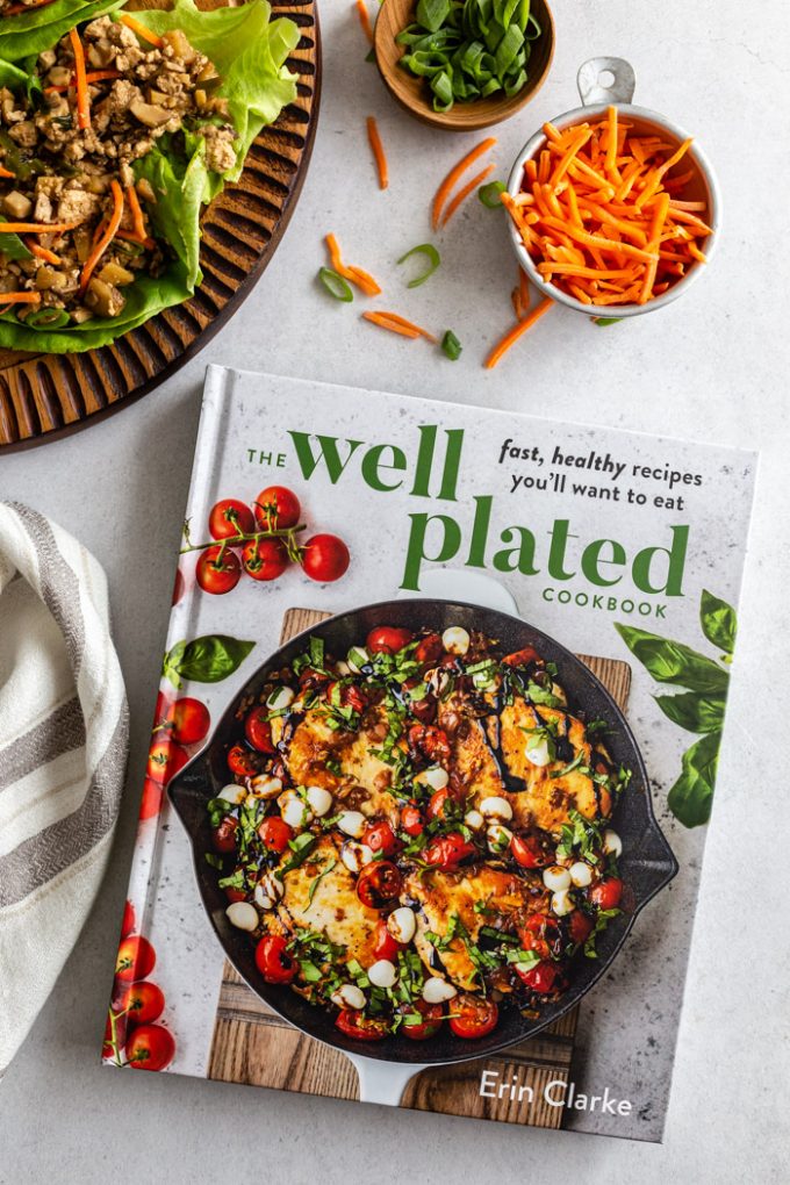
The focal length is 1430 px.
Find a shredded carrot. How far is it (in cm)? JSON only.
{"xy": [103, 237], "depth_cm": 50.2}
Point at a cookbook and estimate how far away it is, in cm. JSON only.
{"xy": [433, 758], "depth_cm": 52.5}
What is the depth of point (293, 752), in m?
0.524
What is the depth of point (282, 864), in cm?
52.2
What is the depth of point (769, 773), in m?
0.544
